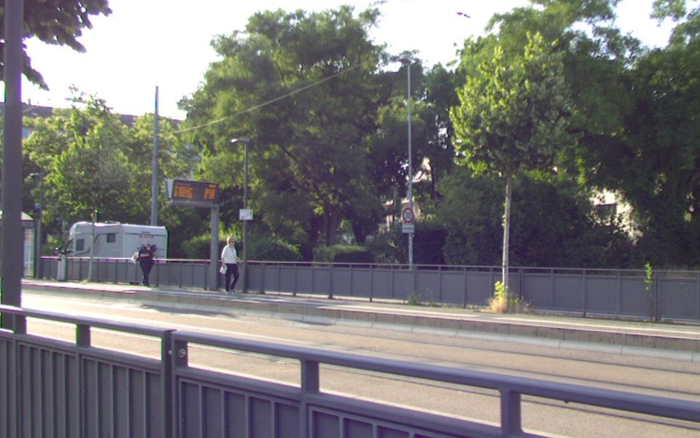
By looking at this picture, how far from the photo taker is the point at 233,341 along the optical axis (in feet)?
38.7

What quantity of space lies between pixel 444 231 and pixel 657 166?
8.50 metres

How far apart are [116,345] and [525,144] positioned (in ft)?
27.8

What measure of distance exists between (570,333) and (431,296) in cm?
540

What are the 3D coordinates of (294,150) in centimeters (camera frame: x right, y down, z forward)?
(-250, -299, 3060)

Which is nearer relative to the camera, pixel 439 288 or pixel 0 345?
pixel 0 345

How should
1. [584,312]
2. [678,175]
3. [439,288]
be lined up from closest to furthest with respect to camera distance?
[584,312], [439,288], [678,175]

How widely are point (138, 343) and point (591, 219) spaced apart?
2393cm

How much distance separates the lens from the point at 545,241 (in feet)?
82.7

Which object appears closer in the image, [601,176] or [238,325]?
[238,325]

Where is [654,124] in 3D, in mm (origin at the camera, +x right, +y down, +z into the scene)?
(10294, -3098, 22630)

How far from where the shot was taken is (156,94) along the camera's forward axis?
1629 inches

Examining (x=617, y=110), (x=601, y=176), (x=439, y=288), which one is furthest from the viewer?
(x=601, y=176)

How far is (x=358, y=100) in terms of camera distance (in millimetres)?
29325

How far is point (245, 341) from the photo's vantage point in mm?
11869

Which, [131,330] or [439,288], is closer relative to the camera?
[131,330]

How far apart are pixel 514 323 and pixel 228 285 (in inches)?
397

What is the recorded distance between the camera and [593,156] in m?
23.4

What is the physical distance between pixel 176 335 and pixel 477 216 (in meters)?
13.4

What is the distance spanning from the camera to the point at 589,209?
28.7 m

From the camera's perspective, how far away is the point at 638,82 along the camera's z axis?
22.3 metres

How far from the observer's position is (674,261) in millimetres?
25513

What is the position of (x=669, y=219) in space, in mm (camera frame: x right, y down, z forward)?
(12091, 24, 25314)
